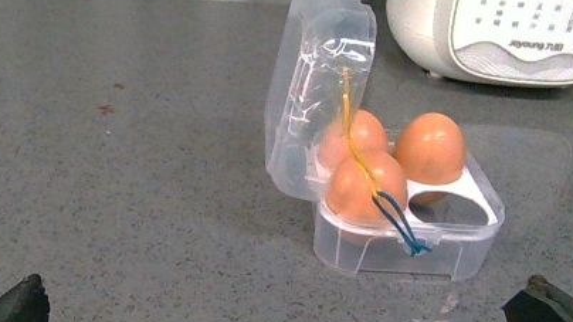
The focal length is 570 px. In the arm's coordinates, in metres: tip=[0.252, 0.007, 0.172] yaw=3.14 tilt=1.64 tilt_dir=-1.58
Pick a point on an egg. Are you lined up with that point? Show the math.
Egg: at (368, 134)
Going straight down, the gripper lands: below the image
Gap right in the image ≈ 0.075 m
Gap up in the image ≈ 0.220 m
Image right, in the arm's axes = (cos(yaw), sin(yaw)) = (cos(3.14), sin(3.14)) = (-1.000, 0.002)
Image up, in the arm's axes = (-sin(yaw), cos(yaw)) = (-0.002, -1.000)
Move = gap right × image right + gap up × image up = 0.075 × (-1.000, 0.002) + 0.220 × (-0.002, -1.000) = (-0.075, -0.220) m
Goal = tip + move = (0.252, 0.007) + (-0.075, -0.220) = (0.177, -0.213) m
Length of the move = √((-0.075)² + (-0.220)²) = 0.232 m
Lined up (within 0.02 m)? 0.232 ≥ 0.02, so no
